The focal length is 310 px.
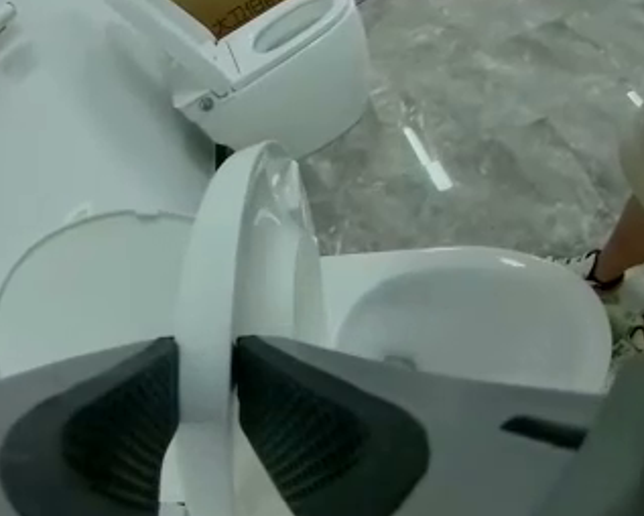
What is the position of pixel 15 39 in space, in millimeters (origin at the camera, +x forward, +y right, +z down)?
(351, -688, -505)

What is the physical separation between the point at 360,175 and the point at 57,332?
104.3 centimetres

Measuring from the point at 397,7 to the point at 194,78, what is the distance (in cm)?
123.2

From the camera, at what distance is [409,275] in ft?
1.812

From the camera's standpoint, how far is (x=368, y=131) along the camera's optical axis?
1.163 meters

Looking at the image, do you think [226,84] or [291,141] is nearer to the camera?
[226,84]

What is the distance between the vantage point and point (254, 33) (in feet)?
3.027

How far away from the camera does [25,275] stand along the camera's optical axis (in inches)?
7.61

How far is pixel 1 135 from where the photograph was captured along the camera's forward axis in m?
0.345

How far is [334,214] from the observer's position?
1.100 metres

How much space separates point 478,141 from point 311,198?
60.8cm

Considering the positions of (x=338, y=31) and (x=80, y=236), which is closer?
(x=80, y=236)

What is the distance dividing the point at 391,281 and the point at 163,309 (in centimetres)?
37.4

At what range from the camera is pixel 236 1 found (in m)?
1.005

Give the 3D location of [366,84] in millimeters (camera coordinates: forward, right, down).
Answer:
(1093, 205, -641)

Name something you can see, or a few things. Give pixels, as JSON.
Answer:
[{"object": "upright toilet seat", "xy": [232, 265]}]

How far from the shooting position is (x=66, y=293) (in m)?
0.226

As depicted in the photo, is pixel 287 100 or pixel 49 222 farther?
pixel 287 100
